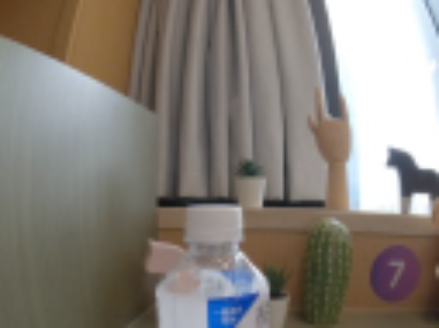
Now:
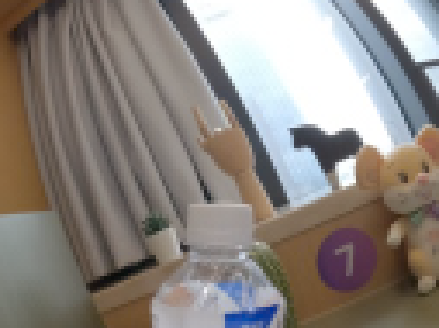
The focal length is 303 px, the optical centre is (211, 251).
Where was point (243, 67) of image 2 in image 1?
[351, 74]
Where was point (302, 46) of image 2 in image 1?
[407, 82]
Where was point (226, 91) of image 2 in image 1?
[333, 88]
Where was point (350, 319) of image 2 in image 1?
[382, 322]
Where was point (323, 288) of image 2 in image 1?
[368, 288]
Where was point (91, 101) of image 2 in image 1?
[211, 39]
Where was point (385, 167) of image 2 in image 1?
out of view
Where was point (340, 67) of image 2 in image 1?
[431, 116]
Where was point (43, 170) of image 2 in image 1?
[134, 79]
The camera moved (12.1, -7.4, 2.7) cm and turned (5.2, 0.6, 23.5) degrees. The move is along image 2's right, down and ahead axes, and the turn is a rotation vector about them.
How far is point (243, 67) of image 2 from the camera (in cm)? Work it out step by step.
In image 1: (351, 74)
Lens distortion: too large to triangulate
Estimated depth: about 105.6 cm
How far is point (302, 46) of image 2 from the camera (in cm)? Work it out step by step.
In image 1: (407, 82)
Lens distortion: too large to triangulate
Estimated depth: about 101.9 cm
